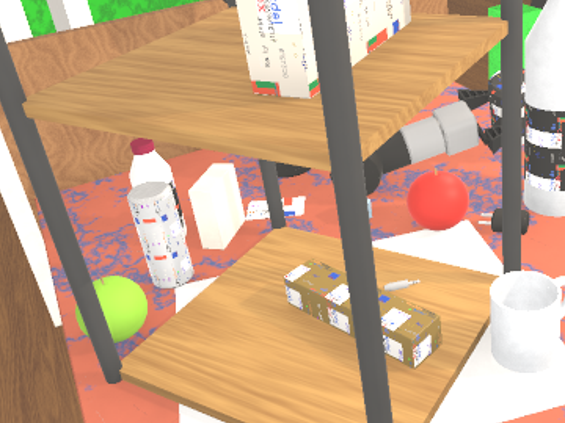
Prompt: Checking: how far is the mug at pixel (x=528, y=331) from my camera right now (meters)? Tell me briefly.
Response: Somewhere near 0.669 metres.

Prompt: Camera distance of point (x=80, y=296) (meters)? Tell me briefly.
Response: 0.737 metres or so.

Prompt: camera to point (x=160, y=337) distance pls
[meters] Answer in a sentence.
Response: It's about 0.829 metres away.

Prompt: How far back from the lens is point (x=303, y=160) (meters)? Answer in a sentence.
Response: The depth is 0.476 metres.

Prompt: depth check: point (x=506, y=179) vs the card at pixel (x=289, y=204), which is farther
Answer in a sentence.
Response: The farther one is the card at pixel (x=289, y=204).

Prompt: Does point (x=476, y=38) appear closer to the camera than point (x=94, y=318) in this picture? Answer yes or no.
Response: yes

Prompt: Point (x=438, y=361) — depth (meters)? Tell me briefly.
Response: 0.716 metres, roughly.

